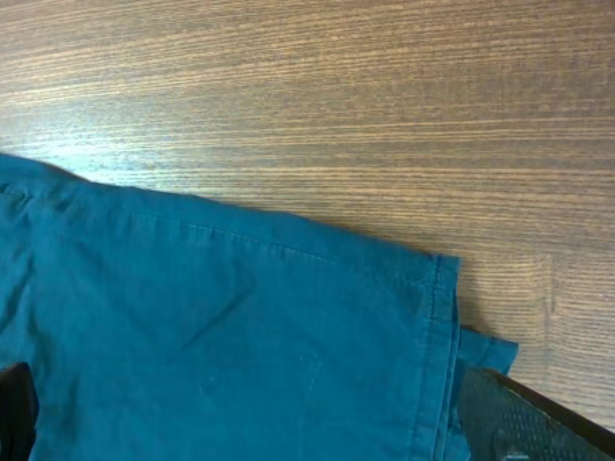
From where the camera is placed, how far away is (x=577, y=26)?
0.804ft

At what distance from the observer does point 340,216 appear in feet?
0.851

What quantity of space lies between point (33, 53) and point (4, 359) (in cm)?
22.2

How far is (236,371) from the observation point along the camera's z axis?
9.91 inches

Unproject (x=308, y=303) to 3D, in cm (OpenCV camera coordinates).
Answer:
(0.0, 4.0, 24.2)

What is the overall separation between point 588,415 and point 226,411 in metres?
0.184

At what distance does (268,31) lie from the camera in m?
0.275

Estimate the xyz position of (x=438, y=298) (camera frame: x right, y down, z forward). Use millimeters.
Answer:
(65, 34, 232)

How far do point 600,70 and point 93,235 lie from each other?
0.963 ft

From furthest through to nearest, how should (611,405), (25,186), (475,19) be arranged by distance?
(25,186)
(475,19)
(611,405)

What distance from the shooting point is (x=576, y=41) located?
0.803 ft

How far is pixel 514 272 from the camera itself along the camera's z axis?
242mm

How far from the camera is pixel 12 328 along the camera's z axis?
0.268 metres

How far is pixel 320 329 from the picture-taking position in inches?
9.55

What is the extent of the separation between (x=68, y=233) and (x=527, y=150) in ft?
0.878

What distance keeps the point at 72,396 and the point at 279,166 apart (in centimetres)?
19.4

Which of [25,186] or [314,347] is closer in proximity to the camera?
[314,347]

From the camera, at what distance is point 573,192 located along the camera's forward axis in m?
0.240

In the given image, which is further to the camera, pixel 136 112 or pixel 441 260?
pixel 136 112

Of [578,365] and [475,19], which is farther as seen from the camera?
[475,19]

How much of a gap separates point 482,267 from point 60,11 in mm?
336

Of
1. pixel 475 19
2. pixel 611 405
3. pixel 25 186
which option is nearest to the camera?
pixel 611 405

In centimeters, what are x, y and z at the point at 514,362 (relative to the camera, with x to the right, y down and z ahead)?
(10.5, 6.8, 23.9)
